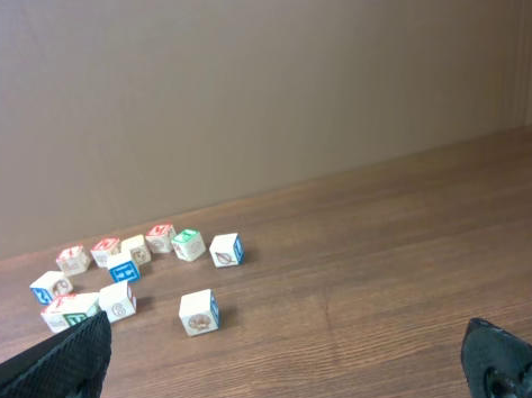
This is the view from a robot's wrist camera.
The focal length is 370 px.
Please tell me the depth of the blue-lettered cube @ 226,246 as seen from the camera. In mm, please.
It's roughly 444 mm from the lens.
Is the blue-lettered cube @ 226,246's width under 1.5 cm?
no
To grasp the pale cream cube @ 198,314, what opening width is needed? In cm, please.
I'd say 3.6 cm.
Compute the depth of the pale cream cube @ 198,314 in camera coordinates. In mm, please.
347 mm.
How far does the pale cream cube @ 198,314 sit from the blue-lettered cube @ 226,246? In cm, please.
Roughly 11.1 cm.
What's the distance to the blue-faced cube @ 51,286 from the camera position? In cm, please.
Looks like 45.4 cm.
